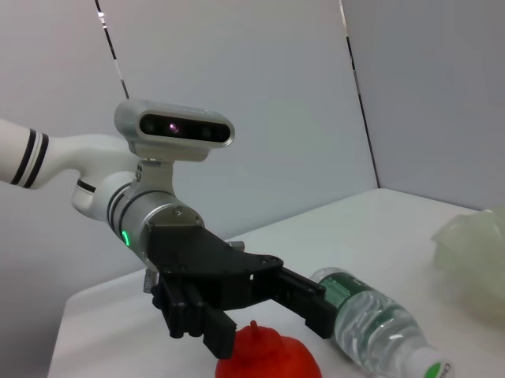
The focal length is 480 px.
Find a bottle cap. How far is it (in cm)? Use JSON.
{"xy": [427, 362], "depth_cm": 32.9}
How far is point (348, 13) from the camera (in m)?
0.83
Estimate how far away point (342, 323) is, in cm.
40.2
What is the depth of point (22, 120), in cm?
73.2
